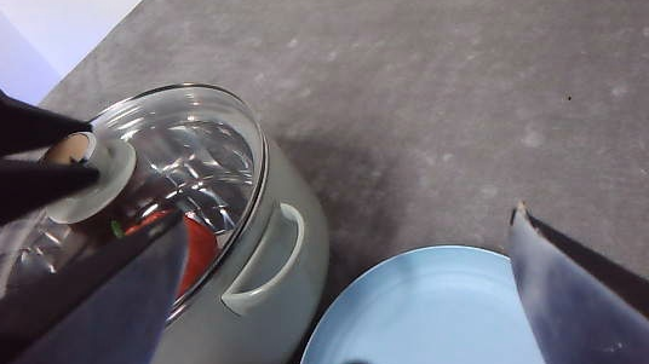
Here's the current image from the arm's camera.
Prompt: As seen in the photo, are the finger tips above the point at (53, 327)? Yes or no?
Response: Yes.

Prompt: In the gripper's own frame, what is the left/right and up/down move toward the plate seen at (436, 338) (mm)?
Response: Right: 63 mm and down: 215 mm.

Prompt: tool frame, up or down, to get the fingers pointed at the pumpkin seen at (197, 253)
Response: Down.

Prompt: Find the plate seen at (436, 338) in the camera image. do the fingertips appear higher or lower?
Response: Higher.

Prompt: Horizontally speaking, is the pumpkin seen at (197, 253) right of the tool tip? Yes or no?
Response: No.

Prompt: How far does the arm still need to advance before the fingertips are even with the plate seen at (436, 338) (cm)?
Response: Approx. 19.1 cm.

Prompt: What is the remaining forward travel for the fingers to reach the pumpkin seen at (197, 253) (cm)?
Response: Approx. 22.8 cm.

